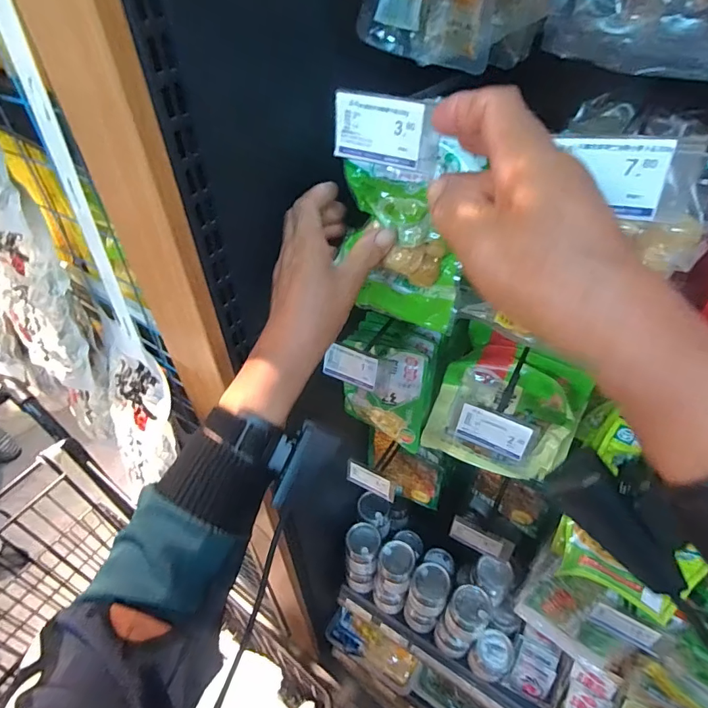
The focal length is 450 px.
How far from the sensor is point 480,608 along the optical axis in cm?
77.1

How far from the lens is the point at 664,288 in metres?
0.174

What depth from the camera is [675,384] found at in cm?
16.6

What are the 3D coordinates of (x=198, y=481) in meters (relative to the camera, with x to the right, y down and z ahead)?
(-0.112, 0.092, 0.320)

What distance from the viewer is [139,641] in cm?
27.9

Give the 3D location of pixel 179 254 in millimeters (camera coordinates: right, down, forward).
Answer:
(-131, -75, 339)

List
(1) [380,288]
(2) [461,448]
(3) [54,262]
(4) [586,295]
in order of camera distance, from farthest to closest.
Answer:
1. (2) [461,448]
2. (3) [54,262]
3. (1) [380,288]
4. (4) [586,295]

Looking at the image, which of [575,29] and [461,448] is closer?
[575,29]

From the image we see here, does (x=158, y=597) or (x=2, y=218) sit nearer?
(x=158, y=597)

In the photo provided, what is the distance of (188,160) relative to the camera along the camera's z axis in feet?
1.024

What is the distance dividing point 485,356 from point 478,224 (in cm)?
34.1

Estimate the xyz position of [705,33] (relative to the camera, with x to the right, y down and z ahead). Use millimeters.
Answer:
(201, -184, 263)

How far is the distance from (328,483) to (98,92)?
2.390 ft

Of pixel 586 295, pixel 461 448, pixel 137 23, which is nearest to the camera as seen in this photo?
pixel 586 295

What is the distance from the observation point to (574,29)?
294mm

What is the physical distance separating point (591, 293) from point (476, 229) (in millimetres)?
56

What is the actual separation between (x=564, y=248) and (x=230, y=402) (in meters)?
0.256

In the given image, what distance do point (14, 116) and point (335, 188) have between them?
31.5cm

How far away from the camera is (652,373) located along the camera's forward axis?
6.66 inches

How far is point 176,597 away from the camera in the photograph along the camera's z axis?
29.5 centimetres

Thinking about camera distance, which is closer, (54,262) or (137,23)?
(137,23)

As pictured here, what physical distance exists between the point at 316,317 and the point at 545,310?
20.0 centimetres

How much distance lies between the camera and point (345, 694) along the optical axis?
120.0 cm
